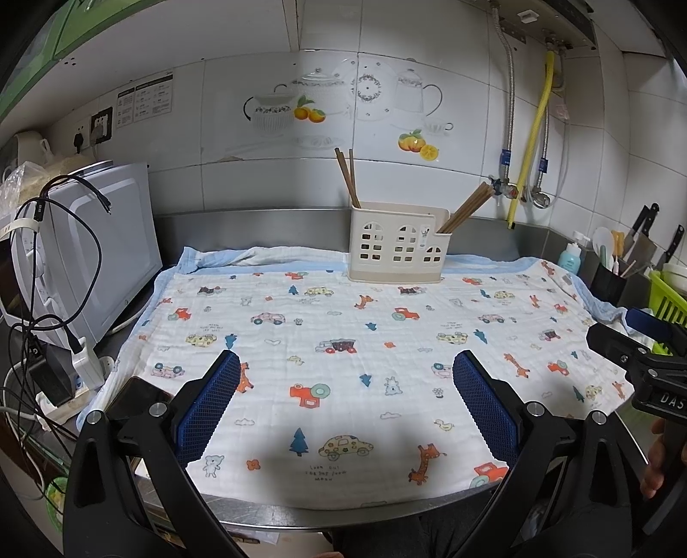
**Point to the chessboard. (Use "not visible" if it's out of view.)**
not visible

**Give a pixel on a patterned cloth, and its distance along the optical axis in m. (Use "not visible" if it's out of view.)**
(344, 344), 0.352 m

